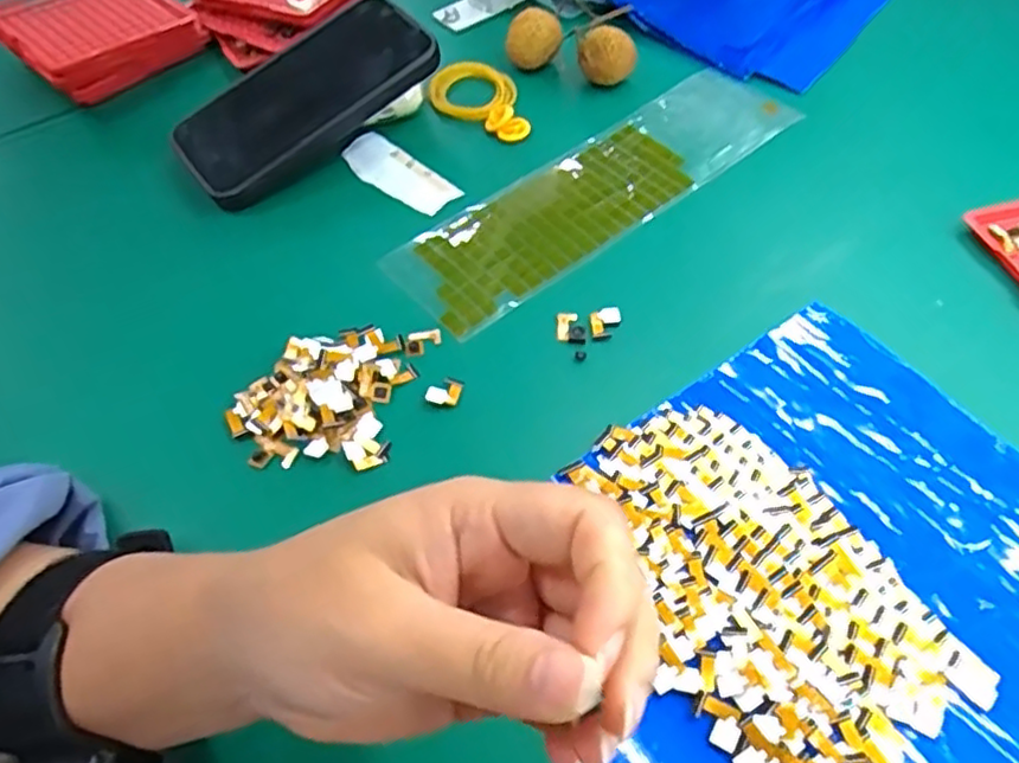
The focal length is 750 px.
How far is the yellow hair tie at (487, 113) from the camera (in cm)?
48.2
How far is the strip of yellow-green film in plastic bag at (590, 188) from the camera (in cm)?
44.2
